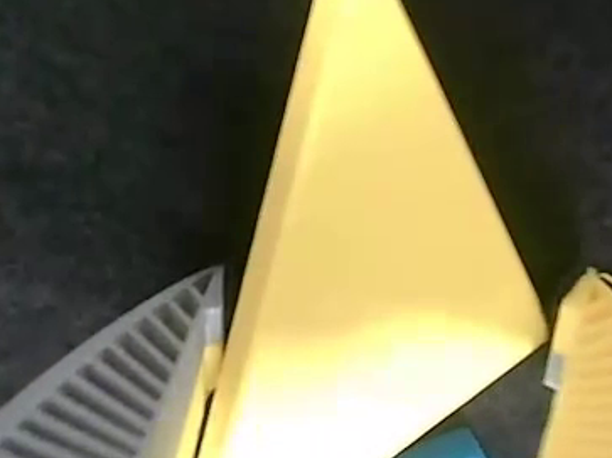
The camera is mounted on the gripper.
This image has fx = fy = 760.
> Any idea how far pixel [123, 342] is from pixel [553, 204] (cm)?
Close to 6.4cm.
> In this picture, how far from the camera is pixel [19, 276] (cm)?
11.2cm.
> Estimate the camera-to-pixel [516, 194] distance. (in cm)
The depth is 11.3cm.
